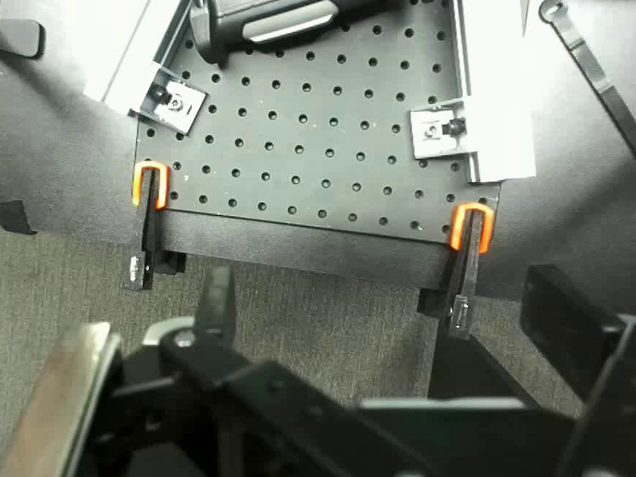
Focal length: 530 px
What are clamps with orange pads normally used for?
Holding things firmly in place
Judge whether the perforated plate seen at x=301, y=136 lies more than 0.2 meters away from the camera.
yes
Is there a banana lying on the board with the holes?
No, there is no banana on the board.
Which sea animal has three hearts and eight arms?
An octopus
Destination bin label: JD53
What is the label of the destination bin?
JD53
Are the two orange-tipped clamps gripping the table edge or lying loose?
They are gripping the edge of the table.
I'd like to know which is nearer the camera: the point at x=146, y=109 or the point at x=355, y=306.
the point at x=146, y=109
